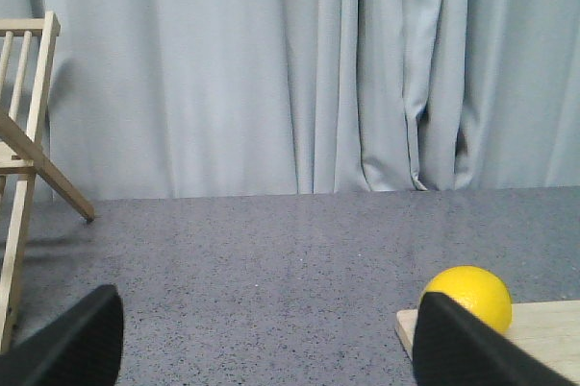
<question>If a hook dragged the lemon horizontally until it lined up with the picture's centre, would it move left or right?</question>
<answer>left</answer>
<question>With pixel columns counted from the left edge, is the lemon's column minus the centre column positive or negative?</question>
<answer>positive</answer>
